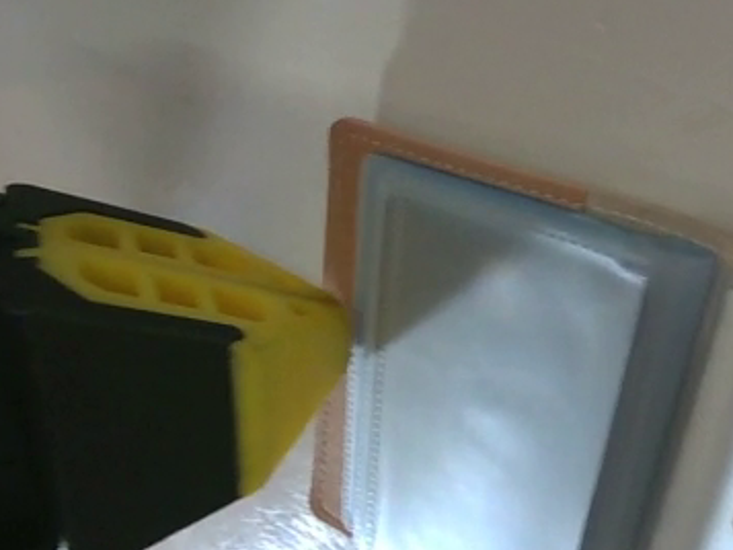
farther item, the surface at 87,181 vs the surface at 467,546: surface at 87,181
the surface at 339,292 camera range (cm): 18.6
distance from the surface at 220,286 to the surface at 553,193 (cm): 6.4
